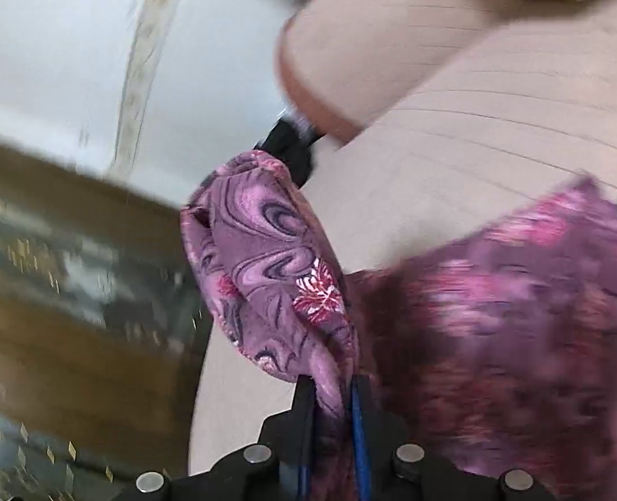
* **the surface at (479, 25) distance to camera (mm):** 418
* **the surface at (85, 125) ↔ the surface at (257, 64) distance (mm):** 757
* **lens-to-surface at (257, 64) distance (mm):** 937
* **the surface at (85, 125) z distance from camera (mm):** 1135
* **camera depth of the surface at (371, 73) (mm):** 569
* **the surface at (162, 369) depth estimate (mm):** 1313
